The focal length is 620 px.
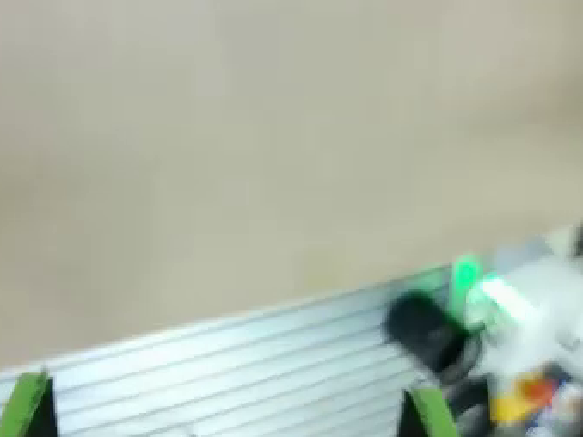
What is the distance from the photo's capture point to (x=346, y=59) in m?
0.423

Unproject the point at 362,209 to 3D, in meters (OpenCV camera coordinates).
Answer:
(0.055, -0.007, 0.480)

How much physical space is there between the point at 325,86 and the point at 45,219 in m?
0.207

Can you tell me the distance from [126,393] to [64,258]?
285mm

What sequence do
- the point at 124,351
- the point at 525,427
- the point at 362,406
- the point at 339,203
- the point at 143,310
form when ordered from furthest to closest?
the point at 525,427 → the point at 362,406 → the point at 124,351 → the point at 339,203 → the point at 143,310

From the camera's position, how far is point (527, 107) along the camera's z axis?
20.78 inches

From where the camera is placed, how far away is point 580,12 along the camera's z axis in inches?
20.57

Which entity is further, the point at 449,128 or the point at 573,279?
the point at 573,279

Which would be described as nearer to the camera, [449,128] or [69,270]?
[69,270]

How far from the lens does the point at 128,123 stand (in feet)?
1.204

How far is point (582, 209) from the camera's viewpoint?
629mm

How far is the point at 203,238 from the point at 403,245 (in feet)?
0.590

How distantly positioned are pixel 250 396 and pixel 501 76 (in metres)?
0.444

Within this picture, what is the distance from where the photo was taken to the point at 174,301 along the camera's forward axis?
43.2cm

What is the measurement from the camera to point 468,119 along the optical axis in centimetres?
49.9

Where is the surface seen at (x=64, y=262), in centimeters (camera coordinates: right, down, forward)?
(-14.5, 2.8, 38.0)

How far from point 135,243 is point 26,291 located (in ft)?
0.257

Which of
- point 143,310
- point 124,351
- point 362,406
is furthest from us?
point 362,406

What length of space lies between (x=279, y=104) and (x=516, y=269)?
0.485 m

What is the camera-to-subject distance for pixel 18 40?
316 millimetres

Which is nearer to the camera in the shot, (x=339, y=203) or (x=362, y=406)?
(x=339, y=203)

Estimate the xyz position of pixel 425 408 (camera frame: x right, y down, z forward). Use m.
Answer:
(0.030, 0.041, 0.130)

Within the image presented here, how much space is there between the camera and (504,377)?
844mm
